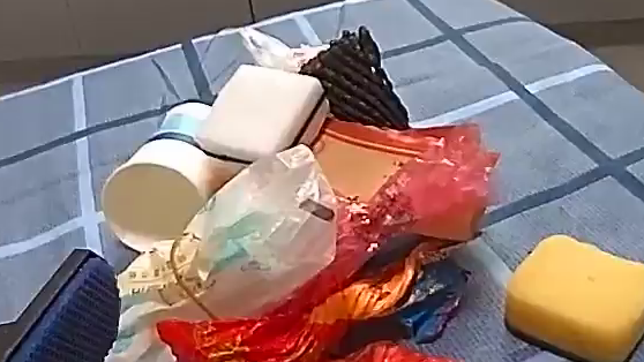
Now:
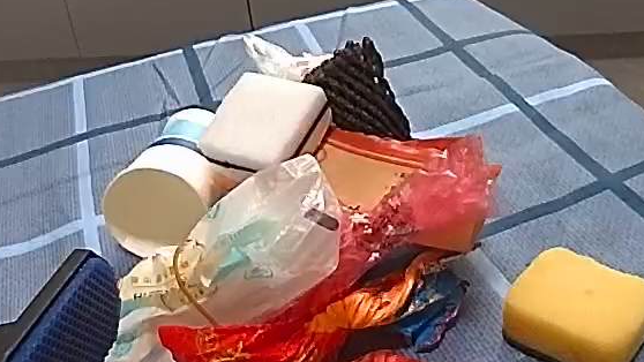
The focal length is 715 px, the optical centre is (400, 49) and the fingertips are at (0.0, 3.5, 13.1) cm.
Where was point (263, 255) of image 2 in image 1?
[259, 247]
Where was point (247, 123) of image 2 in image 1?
[244, 116]
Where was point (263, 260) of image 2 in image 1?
[260, 252]
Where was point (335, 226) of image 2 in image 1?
[331, 216]
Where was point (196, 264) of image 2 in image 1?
[193, 257]
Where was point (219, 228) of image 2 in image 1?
[216, 221]
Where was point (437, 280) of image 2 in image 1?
[438, 270]
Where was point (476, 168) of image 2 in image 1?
[473, 156]
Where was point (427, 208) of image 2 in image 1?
[425, 197]
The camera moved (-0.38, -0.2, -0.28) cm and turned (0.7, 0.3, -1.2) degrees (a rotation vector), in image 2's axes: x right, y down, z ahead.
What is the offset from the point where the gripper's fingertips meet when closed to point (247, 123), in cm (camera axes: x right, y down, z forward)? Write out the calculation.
Same point in image 1: (244, 116)
Lens distortion: small
Corrected for the turn = (244, 116) rotated by (-0.7, -0.3, 1.2) degrees = (238, 122)
Disparity in x = 238 - 247 = -9 px, too small to triangulate
Estimated depth: about 37.1 cm
Right of the camera: about -8.1 cm
Down from the camera: about 4.0 cm
From the fingertips = (right, down, depth) - fingertips = (-8.1, 4.0, 37.1) - (0.0, 3.5, 13.1) = (-8.1, 0.5, 24.0) cm
Would the fingertips close on that exact spot? no
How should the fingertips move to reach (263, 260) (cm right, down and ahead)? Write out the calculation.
Same point in image 1: (260, 252)
Lens distortion: small
Corrected for the turn = (260, 252) rotated by (-0.7, -0.3, 1.2) degrees = (251, 259)
Disparity in x = 251 - 263 = -12 px
Pixels from centre = 251 - 400 = -149 px
Depth = (focal length * move right - pixels from centre * move ahead) / disparity = (715 * (-0.38) - (-149) * (-0.28)) / (-12) = (-271.7 - 41.72) / (-12) = -313.42 / (-12) = 26.1 cm
Right of the camera: about -5.3 cm
Down from the camera: about 8.1 cm
From the fingertips = (right, down, depth) - fingertips = (-5.3, 8.1, 26.1) - (0.0, 3.5, 13.1) = (-5.3, 4.6, 13.0) cm
Would the fingertips close on that exact spot? no
